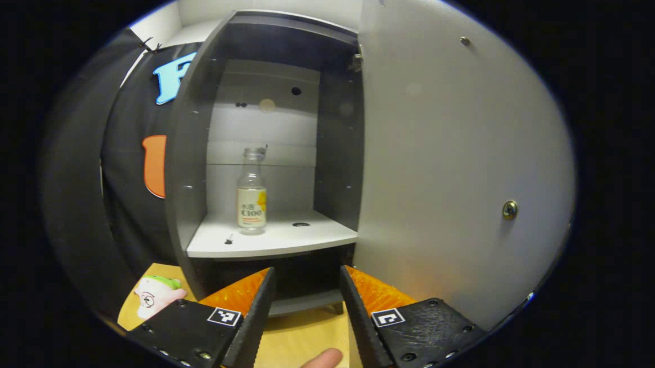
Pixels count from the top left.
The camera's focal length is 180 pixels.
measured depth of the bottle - 12.9 in
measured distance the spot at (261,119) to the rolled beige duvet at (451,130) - not in frame
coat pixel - coat not found
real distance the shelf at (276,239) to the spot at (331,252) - 8.5 in
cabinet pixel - (270,154)
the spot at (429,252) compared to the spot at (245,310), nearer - the spot at (245,310)
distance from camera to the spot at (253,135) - 20.2 in
